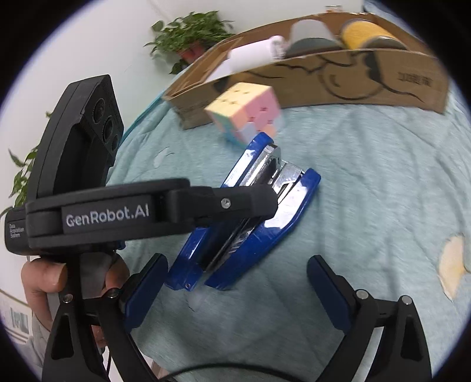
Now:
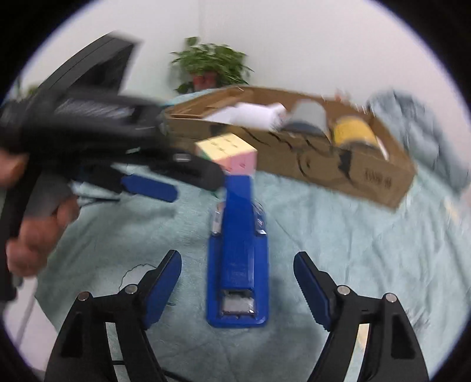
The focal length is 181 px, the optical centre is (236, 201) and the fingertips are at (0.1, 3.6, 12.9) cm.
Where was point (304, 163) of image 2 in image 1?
[329, 83]
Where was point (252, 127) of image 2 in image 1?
[255, 66]
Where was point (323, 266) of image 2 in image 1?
[393, 198]
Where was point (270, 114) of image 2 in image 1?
[269, 46]
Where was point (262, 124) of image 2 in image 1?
[265, 59]
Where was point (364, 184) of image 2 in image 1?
[402, 87]
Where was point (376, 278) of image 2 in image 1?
[451, 201]
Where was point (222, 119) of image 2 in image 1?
[222, 73]
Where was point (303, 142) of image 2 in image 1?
[318, 60]
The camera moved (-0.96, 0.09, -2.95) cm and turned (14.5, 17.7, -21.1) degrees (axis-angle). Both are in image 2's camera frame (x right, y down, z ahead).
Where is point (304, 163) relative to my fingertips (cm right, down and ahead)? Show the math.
In image 1: (329, 83)
Lens distortion: too large to triangulate
Estimated depth ≈ 21.4 cm
Right of the camera ≈ 8.5 cm
Down from the camera ≈ -4.9 cm
From the fingertips = (right, down, depth) − fingertips = (8.5, -4.9, 21.4) − (0.1, 3.6, 12.9) = (8.4, -8.5, 8.5) cm
Between the fingers? no
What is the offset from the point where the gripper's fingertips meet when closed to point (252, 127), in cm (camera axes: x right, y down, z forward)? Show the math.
In image 1: (255, 66)
Lens distortion: too large to triangulate
Estimated depth ≈ 21.8 cm
Right of the camera ≈ 1.9 cm
Down from the camera ≈ -9.6 cm
From the fingertips = (right, down, depth) − fingertips = (1.9, -9.6, 21.8) − (0.1, 3.6, 12.9) = (1.8, -13.2, 8.9) cm
Between the fingers? no
